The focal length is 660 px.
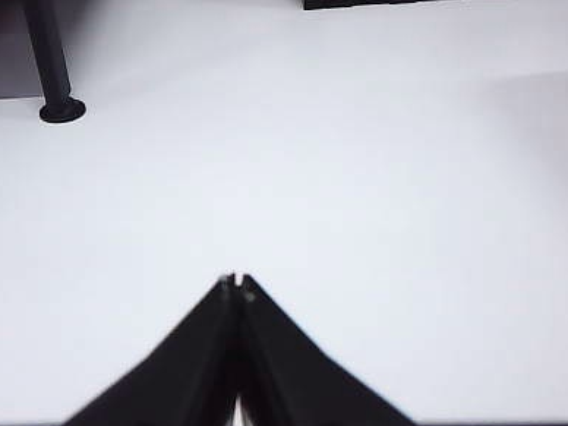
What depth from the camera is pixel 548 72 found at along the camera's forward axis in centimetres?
44.4

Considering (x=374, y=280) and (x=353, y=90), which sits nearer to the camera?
(x=374, y=280)

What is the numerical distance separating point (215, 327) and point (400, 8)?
49.0 cm

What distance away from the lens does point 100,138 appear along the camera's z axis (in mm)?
382

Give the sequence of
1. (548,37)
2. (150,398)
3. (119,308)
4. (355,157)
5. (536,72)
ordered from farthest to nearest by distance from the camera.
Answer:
(548,37)
(536,72)
(355,157)
(119,308)
(150,398)

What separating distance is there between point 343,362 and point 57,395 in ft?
0.34

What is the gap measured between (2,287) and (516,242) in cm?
22.5

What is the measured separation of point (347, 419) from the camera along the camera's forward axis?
0.268 ft

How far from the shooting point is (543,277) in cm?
28.8

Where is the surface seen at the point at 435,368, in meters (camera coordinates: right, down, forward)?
(0.054, 0.056, 0.251)

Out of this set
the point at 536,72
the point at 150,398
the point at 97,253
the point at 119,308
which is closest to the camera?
the point at 150,398

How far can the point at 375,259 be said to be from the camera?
29.7 centimetres

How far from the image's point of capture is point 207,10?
21.66 inches

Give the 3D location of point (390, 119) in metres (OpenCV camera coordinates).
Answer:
(0.063, -0.056, 0.397)

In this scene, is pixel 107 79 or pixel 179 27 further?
pixel 179 27

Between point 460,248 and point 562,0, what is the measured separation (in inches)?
13.59

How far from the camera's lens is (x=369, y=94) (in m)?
0.42

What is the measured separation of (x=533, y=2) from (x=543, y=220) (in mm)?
301

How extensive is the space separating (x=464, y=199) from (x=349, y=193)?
5.5cm

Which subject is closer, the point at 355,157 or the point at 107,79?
the point at 355,157

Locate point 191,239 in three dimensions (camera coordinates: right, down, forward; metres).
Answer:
(-0.043, 0.012, 0.308)

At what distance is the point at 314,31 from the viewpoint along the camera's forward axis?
50.9 cm

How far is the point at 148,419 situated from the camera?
8.0 cm
